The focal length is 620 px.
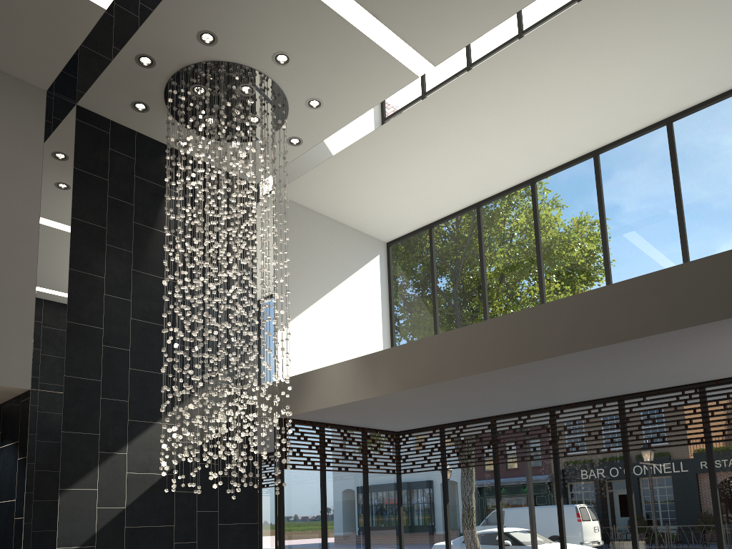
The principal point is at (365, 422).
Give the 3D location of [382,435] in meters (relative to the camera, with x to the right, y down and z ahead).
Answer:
(0.26, 0.20, 9.38)

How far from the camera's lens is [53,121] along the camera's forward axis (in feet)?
20.8

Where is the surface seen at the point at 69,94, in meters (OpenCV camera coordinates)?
(-3.08, -3.41, 6.40)

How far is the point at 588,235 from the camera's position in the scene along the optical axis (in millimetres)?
7680

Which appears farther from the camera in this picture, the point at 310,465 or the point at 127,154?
the point at 310,465

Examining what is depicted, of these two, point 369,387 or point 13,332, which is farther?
point 369,387

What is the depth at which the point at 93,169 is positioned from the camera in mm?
6592

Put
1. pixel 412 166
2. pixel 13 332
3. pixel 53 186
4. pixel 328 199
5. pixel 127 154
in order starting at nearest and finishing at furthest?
pixel 13 332, pixel 53 186, pixel 127 154, pixel 412 166, pixel 328 199

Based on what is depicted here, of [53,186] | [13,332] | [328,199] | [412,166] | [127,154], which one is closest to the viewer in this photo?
[13,332]

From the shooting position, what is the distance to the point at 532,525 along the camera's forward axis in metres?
7.85

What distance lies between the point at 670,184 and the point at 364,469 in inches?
206

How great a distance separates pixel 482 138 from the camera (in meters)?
7.38

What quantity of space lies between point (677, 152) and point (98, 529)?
752 cm

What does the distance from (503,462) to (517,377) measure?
2.40 m

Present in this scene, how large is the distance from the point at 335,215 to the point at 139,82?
343 centimetres

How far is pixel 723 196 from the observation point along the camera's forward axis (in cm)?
665

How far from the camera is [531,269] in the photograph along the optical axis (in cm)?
820

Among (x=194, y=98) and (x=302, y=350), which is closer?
(x=194, y=98)

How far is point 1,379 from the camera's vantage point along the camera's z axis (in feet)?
18.6

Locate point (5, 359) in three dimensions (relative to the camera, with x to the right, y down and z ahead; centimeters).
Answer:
(-335, -59, 572)

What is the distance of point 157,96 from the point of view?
6.47 m

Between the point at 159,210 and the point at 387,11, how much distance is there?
3.27 metres

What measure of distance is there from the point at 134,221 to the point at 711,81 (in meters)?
6.40
